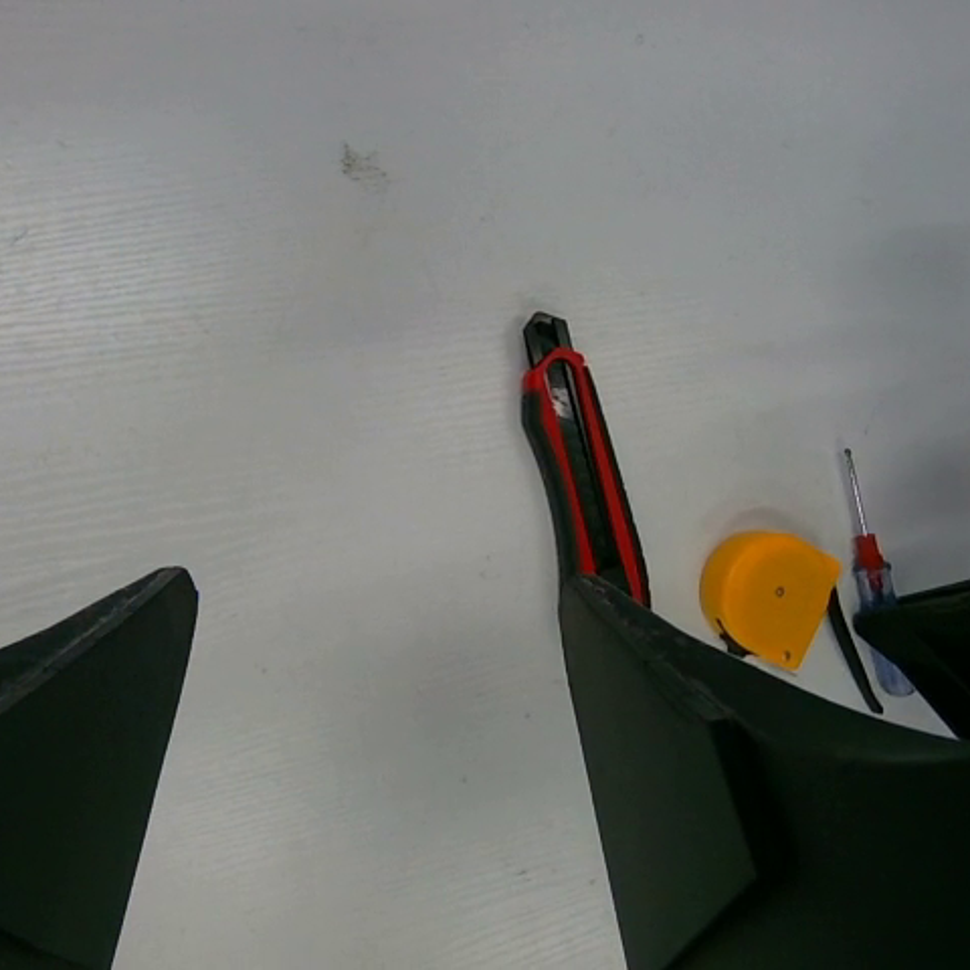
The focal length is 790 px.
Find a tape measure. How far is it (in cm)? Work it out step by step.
Pixel: (768, 595)
Edges: (703, 567), (822, 616)
Size in pixels = √((822 − 703)² + (616 − 567)²) = 129 px
Actual size ≈ 5.9 cm
Depth = focal length × actual size ÷ size in pixels = 790 × 5.9 ÷ 129 = 36.1 cm
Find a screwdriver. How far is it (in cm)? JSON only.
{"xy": [865, 578], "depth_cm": 38.0}
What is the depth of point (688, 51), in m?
0.346
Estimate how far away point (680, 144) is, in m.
0.348
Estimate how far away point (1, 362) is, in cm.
29.3
